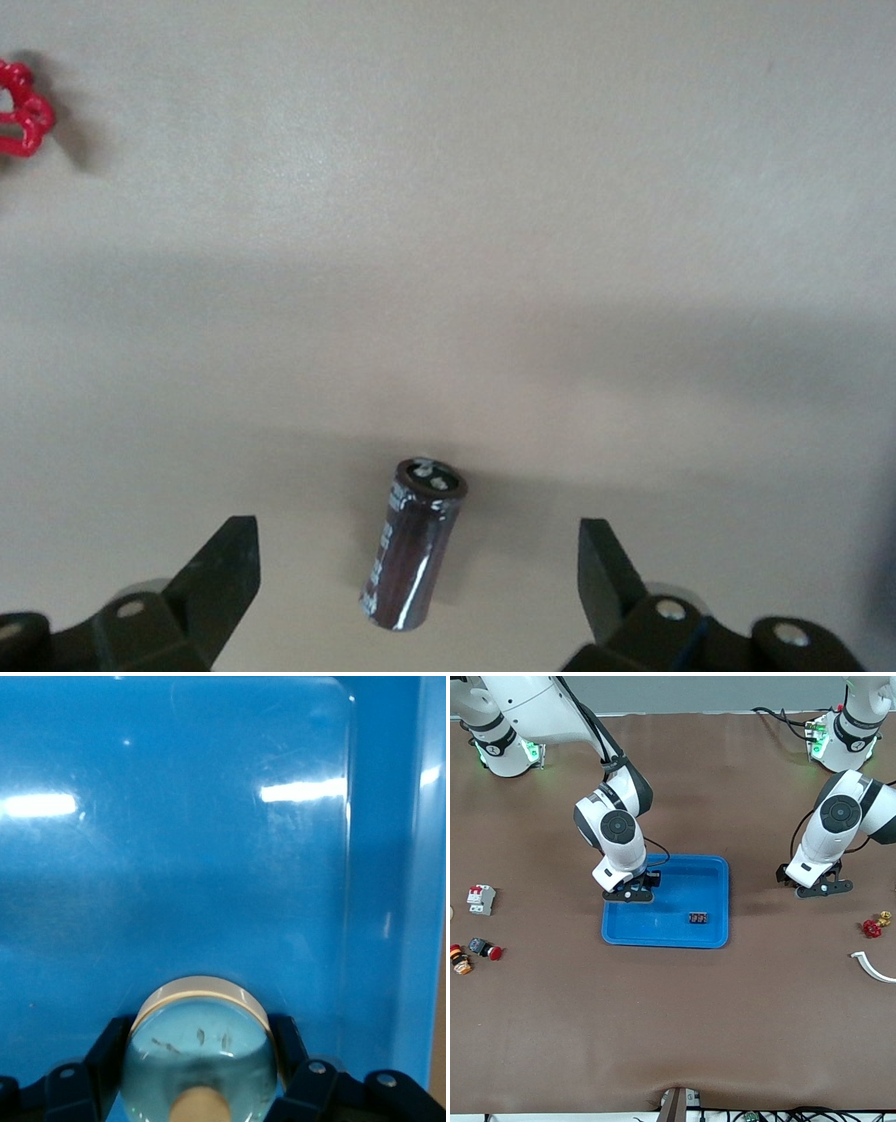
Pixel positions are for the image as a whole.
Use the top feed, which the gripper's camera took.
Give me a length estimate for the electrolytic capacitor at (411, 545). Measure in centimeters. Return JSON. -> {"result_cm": 6.6}
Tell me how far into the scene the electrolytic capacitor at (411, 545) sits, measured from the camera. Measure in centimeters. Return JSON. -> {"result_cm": 20.2}
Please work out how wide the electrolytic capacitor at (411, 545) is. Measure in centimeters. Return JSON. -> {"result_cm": 2.5}
